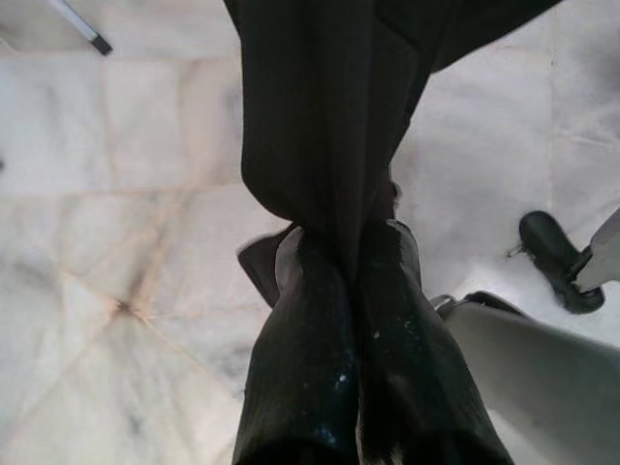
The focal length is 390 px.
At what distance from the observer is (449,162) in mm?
725

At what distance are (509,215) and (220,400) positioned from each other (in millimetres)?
635

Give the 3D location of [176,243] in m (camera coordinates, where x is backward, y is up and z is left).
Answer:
(-0.739, -0.019, 0.254)

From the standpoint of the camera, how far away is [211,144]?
748mm

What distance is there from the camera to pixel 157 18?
0.781 metres

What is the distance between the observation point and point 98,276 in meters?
0.738

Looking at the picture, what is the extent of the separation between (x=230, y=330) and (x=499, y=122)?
2.099 ft

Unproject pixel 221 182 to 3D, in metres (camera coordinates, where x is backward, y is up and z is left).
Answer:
(-0.743, 0.097, 0.170)

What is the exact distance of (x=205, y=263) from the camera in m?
0.734

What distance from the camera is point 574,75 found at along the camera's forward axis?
73.1cm

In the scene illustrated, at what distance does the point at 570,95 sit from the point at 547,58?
8.3cm

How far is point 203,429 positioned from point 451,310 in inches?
23.32

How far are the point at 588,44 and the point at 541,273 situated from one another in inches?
17.75

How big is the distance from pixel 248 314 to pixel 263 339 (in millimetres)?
670

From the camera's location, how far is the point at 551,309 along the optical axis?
699mm

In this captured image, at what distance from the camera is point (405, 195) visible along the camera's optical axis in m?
0.723

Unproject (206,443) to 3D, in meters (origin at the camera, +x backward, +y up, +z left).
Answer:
(-0.715, -0.389, 0.192)

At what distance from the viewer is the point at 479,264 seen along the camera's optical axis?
70.7cm
